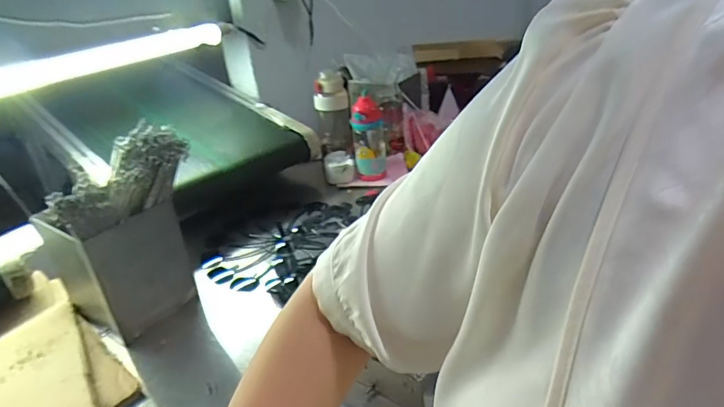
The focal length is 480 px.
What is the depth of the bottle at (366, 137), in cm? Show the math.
Endpoints: (363, 93), (373, 181)
Physical span ≈ 22.0 cm
Span in the image = √((373 - 363)² + (181 - 93)²) = 89 px
Depth = focal length · physical span / span in the image = 480 · 22.0 / 89 = 118.7 cm
